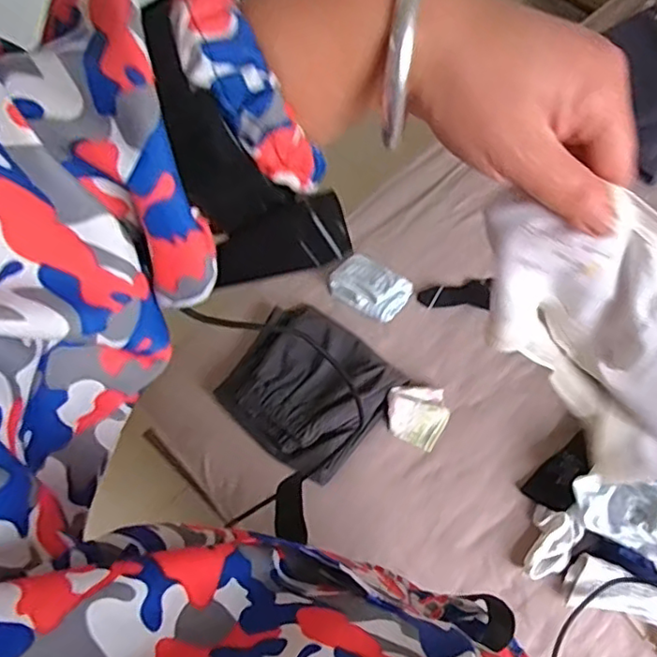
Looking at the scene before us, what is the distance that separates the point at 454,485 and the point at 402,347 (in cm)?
25.1

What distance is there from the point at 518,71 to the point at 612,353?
187 millimetres

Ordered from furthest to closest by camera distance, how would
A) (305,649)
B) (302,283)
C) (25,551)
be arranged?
(302,283), (25,551), (305,649)

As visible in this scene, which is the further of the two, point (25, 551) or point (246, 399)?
point (246, 399)

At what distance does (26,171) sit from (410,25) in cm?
14.9

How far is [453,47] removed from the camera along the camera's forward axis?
23.2cm

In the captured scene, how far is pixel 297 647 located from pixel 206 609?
40 mm

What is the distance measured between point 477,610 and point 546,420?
46.9cm

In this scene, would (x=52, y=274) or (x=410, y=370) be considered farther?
(x=410, y=370)

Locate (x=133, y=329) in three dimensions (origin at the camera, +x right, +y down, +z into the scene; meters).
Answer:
(-0.083, 0.003, 0.285)

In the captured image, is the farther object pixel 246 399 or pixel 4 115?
pixel 246 399

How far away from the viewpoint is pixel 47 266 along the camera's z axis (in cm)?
26.8

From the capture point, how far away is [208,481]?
36.45 inches

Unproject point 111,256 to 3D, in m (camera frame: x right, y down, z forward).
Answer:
(-0.086, -0.026, 0.272)

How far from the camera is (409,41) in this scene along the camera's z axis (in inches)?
9.18

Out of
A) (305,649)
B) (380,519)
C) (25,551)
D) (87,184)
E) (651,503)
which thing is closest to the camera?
(305,649)

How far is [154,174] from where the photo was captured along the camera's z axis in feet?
0.791

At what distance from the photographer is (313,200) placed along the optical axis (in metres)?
0.281

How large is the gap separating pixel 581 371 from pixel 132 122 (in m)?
0.285

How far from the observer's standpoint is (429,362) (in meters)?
0.971

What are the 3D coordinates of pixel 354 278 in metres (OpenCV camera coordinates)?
(0.049, -0.074, 1.012)

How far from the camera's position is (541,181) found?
244 mm

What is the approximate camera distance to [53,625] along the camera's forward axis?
0.611 feet
